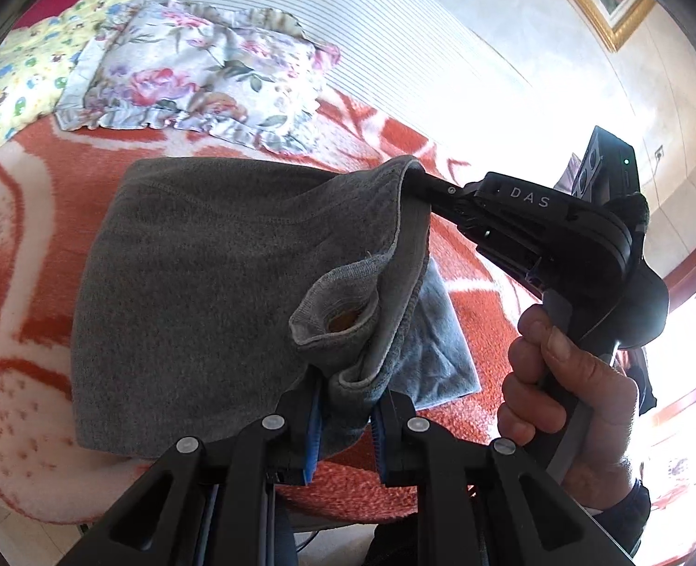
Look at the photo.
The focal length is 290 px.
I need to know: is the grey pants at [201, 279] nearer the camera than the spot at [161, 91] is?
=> Yes
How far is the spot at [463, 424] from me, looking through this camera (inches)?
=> ~10.4 inches
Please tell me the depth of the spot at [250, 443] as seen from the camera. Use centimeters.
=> ~6.5 centimeters
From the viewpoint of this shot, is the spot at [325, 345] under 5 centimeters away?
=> No
